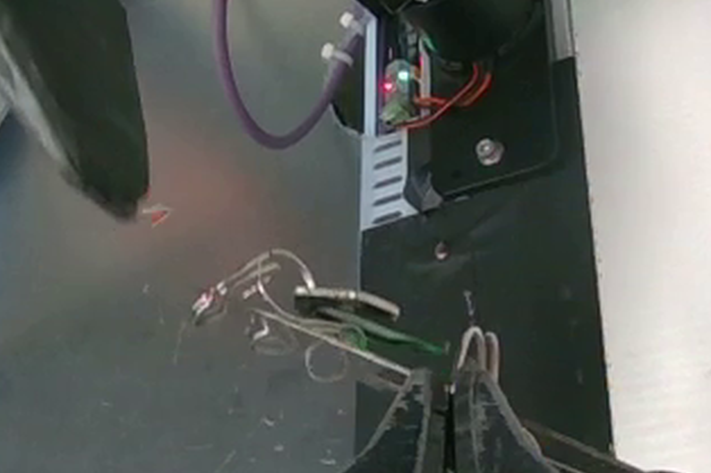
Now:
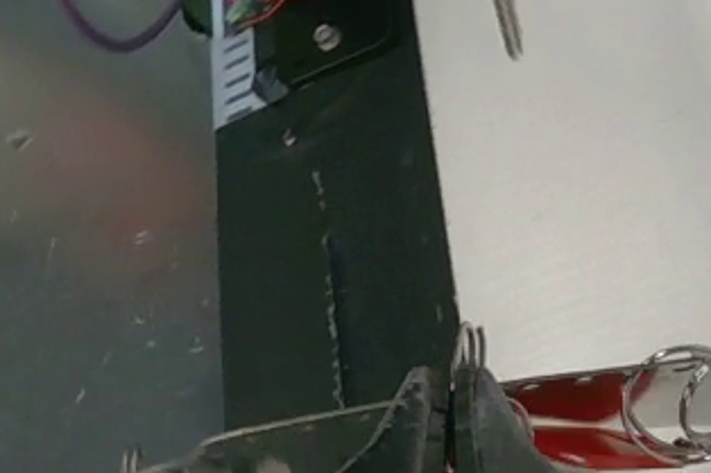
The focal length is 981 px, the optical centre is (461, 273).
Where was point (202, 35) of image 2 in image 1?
[353, 131]
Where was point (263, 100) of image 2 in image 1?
[414, 207]
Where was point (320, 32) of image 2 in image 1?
[482, 146]
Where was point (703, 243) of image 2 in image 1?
out of view
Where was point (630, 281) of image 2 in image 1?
out of view
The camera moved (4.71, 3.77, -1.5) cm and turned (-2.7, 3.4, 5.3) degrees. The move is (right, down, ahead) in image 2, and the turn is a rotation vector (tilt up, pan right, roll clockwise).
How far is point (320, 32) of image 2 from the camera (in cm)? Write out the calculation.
Same point in image 1: (482, 146)
Lens distortion: small
With the camera's turn undone = (482, 146) rotated by (2.7, -3.4, -5.3) degrees = (410, 100)
Disparity in x = 410 − 320 = 90 px
Pixels from centre = 410 − 461 = -51 px
Depth = (focal length × move right − pixels from centre × move ahead) / disparity = (981 × 4.71 − (-51) × (-1.5)) / 90 = (4620.51 − 76.5) / 90 = 4544.01 / 90 = 50.5 cm
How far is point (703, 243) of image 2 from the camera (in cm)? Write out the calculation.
Same point in image 1: out of view, so can't triangulate
Depth ≈ 38.6 cm
